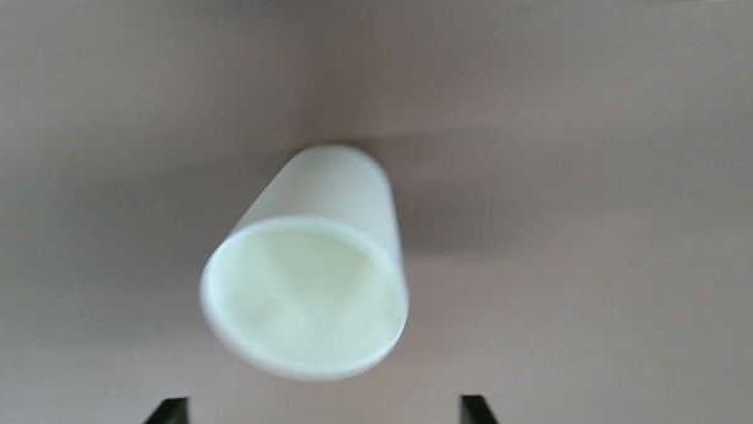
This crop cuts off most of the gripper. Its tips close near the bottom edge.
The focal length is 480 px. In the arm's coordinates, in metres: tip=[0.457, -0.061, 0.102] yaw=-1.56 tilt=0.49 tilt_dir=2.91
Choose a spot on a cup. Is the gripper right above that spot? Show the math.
Cup: at (317, 324)
Where the gripper would land: (339, 330)
Error right in the picture ≈ -0.010 m
Error up in the picture ≈ -0.002 m
Picture right, in the arm's axes = (cos(yaw), sin(yaw)) = (cos(-1.56), sin(-1.56)) = (0.011, -1.000)
Picture up, in the arm's axes = (-sin(yaw), cos(yaw)) = (1.000, 0.011)
Move = error right × picture right + error up × picture up = -0.010 × (0.011, -1.000) + (-0.002) × (1.000, 0.011) = (-0.002, 0.010) m
Goal = tip + move = (0.457, -0.061) + (-0.002, 0.010) = (0.455, -0.051) m
Distance to move = √((-0.002)² + 0.010²) = 0.010 m
Lined up (within 0.02 m)? 0.010 < 0.02, so yes
